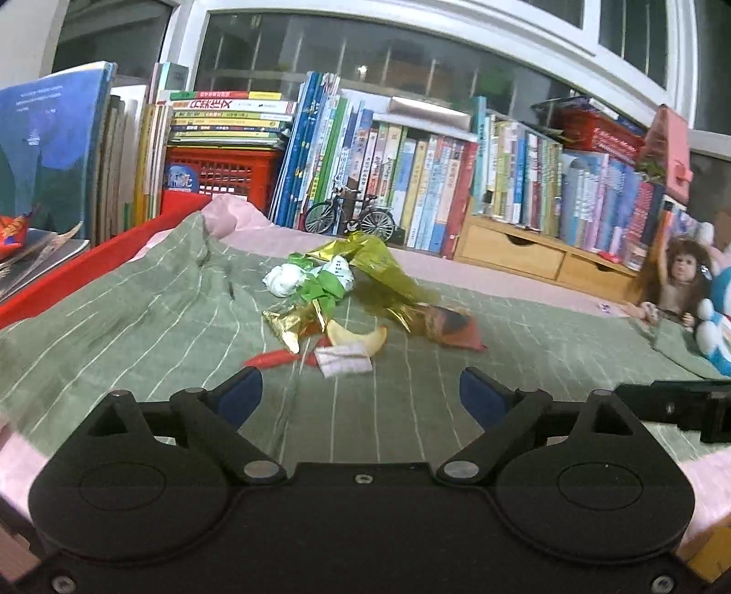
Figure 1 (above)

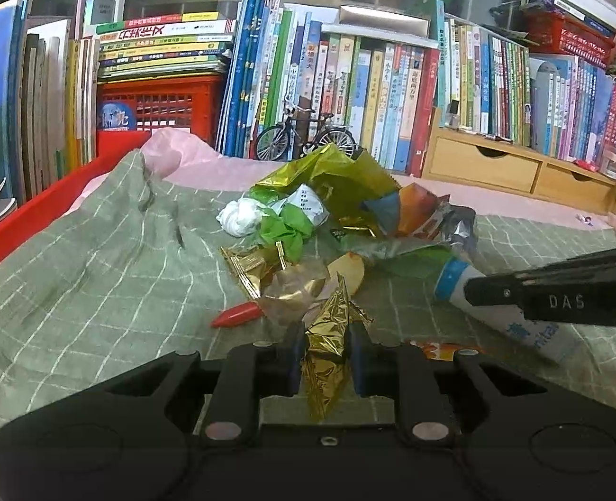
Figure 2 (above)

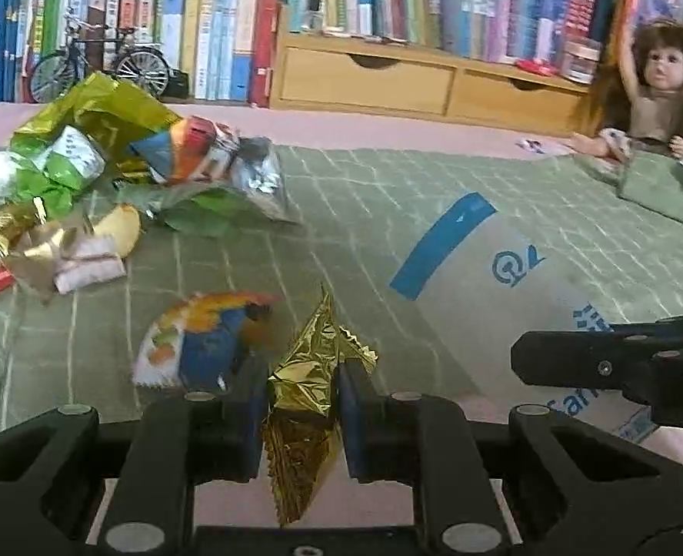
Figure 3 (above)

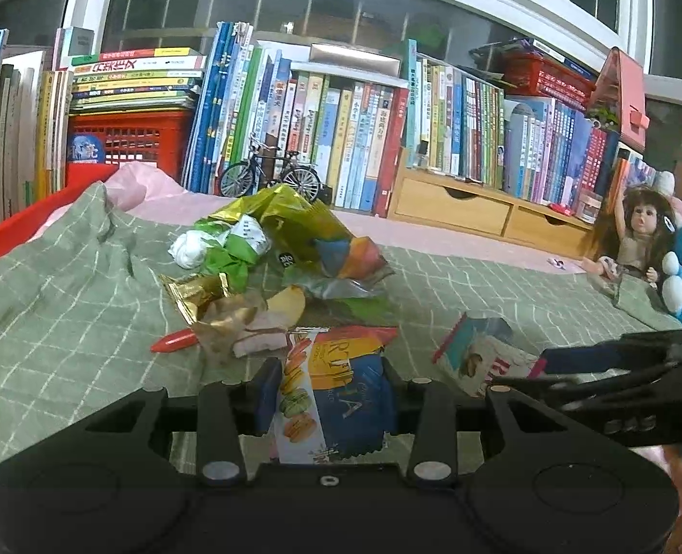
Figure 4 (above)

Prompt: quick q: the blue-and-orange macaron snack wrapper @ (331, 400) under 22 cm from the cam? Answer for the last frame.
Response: yes

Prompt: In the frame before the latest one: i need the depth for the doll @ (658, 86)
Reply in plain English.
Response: The doll @ (658, 86) is at a depth of 68 cm.

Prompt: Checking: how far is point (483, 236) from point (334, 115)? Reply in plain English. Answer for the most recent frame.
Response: As the crow flies, point (483, 236) to point (334, 115) is 36 cm.

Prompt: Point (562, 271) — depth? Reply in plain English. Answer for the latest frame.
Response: Along the camera's viewing axis, point (562, 271) is 57 cm out.

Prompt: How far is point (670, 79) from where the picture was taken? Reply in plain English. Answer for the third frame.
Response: Looking through the camera, point (670, 79) is about 66 cm away.

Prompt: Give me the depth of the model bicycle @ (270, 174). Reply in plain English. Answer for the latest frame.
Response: Measured from the camera, the model bicycle @ (270, 174) is 59 cm away.

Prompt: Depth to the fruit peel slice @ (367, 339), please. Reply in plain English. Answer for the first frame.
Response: The scene depth at the fruit peel slice @ (367, 339) is 29 cm.

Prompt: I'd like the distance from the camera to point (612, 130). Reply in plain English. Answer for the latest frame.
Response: The camera sees point (612, 130) at a depth of 61 cm.

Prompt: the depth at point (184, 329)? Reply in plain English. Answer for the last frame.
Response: The estimated depth of point (184, 329) from the camera is 22 cm.

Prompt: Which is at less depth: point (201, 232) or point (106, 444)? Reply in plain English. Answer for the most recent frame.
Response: In the depth comparison of point (201, 232) and point (106, 444), the closer one is point (106, 444).

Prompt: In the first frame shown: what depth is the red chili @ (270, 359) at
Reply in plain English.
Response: The camera's distance to the red chili @ (270, 359) comes out to 25 cm.

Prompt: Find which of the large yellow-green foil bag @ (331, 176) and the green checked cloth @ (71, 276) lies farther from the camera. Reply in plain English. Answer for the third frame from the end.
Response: Between the green checked cloth @ (71, 276) and the large yellow-green foil bag @ (331, 176), the one that lies farther from the camera is the large yellow-green foil bag.

